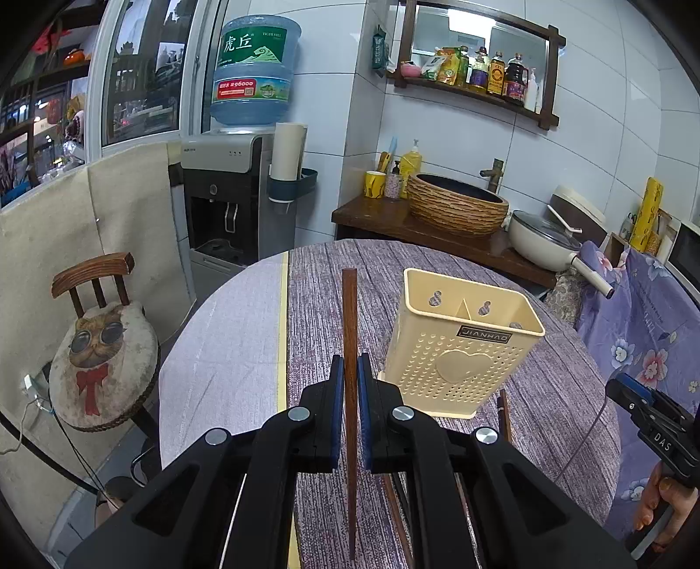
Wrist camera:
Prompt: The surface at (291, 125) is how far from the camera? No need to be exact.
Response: Roughly 60cm from the viewpoint.

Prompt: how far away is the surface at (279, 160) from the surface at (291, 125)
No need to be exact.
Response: ~11cm

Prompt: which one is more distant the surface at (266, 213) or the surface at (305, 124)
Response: The more distant is the surface at (266, 213).

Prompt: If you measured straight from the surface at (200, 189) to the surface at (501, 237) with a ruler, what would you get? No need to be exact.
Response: approx 108cm

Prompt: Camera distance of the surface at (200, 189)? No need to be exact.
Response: About 72cm from the camera.

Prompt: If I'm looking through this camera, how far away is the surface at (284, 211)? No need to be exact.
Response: The surface at (284, 211) sits about 78cm away.

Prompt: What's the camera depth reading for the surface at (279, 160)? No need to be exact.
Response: Around 66cm.

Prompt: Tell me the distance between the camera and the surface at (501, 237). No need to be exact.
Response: Depth: 90cm.

